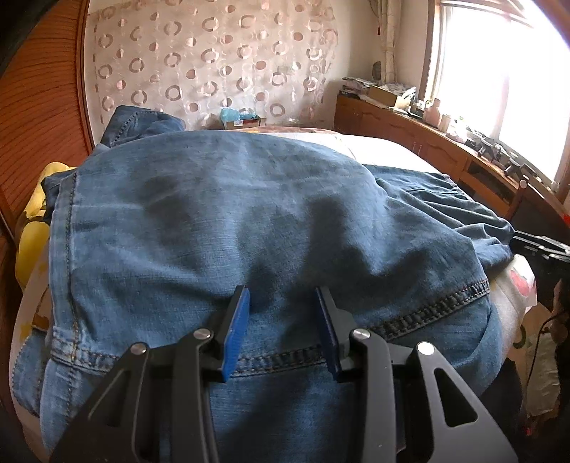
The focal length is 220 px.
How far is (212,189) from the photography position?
0.138m

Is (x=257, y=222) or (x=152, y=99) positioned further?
(x=152, y=99)

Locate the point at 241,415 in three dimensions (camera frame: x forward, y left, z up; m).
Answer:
(0.074, 0.019, -0.082)

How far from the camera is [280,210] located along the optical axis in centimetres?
15.1

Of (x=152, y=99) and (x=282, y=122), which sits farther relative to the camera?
(x=282, y=122)

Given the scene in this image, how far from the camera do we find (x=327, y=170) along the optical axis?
18.8cm

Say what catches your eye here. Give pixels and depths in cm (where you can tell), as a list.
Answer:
- yellow plush (30, 228)
- pants (249, 213): 14.3 cm

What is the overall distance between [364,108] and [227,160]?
1.993m

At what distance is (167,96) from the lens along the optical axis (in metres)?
1.410

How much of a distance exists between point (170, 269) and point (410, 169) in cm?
41.9

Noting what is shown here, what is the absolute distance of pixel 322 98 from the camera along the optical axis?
186.7 cm

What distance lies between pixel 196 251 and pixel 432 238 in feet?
0.487

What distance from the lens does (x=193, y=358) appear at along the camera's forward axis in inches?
2.37

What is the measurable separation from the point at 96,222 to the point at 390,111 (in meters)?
1.879

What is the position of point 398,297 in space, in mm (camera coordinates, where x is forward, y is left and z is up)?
(104, -63, -33)

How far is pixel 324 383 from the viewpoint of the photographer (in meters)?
0.088

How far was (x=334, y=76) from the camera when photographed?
1.730 metres
